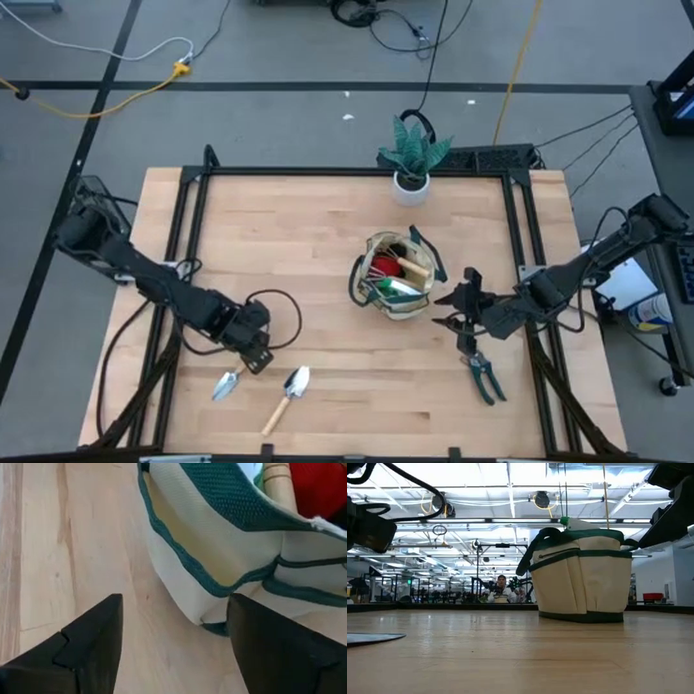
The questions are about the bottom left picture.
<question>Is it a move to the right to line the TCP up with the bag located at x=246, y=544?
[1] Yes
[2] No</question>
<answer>1</answer>
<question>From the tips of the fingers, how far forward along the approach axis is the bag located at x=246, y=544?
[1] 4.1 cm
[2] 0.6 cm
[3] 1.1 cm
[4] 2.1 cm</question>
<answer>4</answer>
